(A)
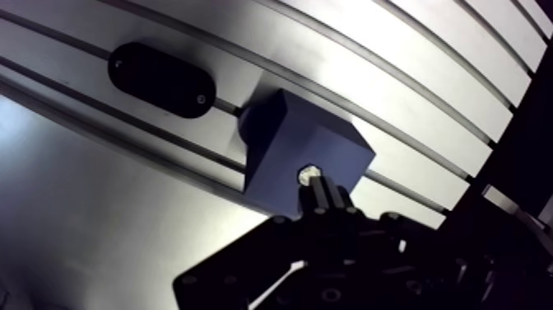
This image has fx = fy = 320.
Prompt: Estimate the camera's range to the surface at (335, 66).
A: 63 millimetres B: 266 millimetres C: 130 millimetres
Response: B: 266 millimetres

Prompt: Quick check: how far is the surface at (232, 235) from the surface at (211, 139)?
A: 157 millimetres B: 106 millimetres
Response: B: 106 millimetres

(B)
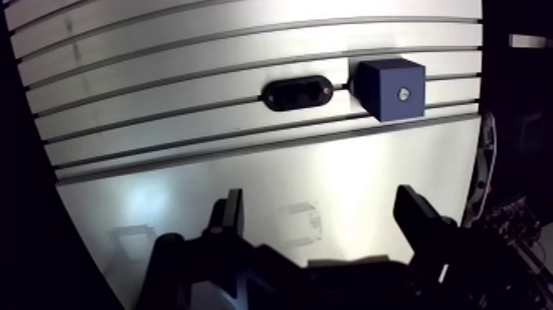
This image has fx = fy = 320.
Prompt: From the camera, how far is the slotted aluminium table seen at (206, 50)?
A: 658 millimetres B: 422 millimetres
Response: B: 422 millimetres

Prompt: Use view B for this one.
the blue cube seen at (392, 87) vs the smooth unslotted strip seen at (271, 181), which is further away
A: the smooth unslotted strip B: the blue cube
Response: A: the smooth unslotted strip

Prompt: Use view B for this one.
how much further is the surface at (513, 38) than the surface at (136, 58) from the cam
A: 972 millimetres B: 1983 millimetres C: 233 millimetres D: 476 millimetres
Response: A: 972 millimetres

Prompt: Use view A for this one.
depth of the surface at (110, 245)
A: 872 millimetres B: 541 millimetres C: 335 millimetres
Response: C: 335 millimetres

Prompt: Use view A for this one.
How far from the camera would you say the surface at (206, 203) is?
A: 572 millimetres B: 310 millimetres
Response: B: 310 millimetres

